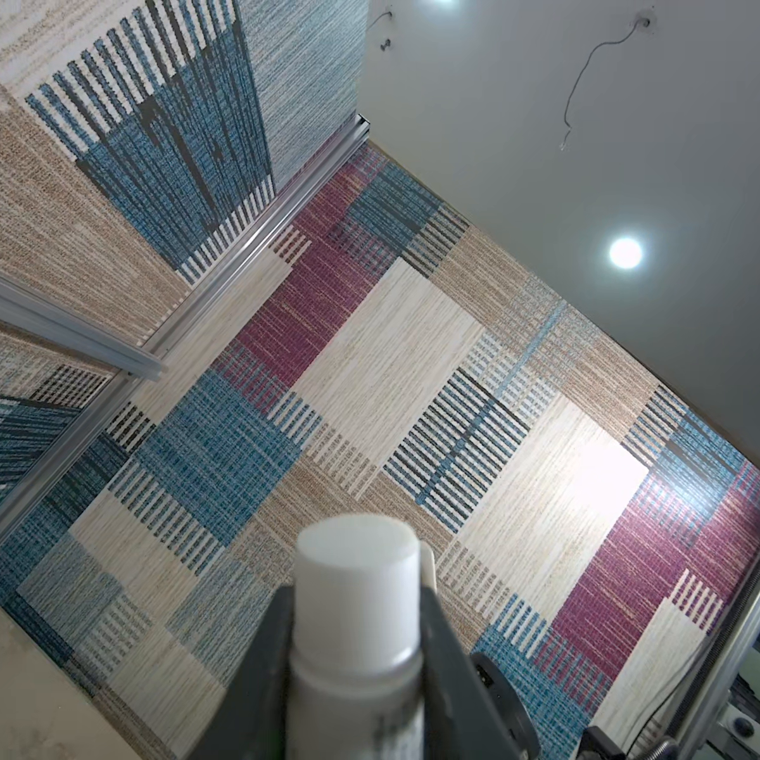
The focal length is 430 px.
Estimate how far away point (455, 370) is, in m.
0.749
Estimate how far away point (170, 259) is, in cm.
62.5
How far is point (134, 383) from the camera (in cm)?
72.3
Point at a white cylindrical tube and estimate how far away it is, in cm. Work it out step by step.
Pixel: (357, 655)
Edges: (292, 637), (419, 637)
Size in pixels = 419 − 292 = 127 px
Actual size ≈ 2.1 cm
Distance from the camera = focal length × actual size ÷ size in pixels = 430 × 2.1 ÷ 127 = 7.1 cm
